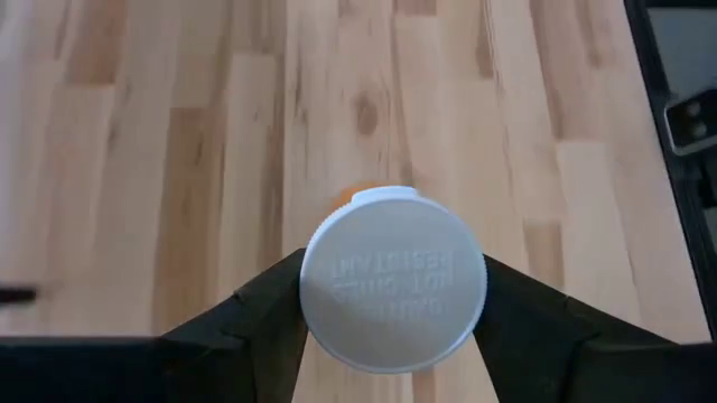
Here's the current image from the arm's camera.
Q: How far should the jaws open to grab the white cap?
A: Looks like 4.4 cm.
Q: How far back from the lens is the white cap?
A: I'd estimate 8.5 cm.
